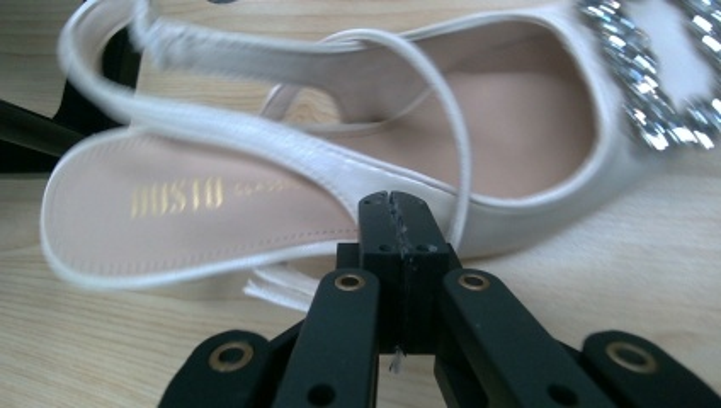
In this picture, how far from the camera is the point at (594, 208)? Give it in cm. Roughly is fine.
About 13 centimeters.
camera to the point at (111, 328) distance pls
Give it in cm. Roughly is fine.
About 18 centimeters.
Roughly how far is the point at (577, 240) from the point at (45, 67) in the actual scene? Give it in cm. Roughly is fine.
About 32 centimeters.
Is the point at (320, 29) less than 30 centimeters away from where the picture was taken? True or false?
True.
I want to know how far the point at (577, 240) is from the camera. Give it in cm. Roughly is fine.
About 13 centimeters.
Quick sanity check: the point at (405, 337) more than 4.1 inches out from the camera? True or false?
False.
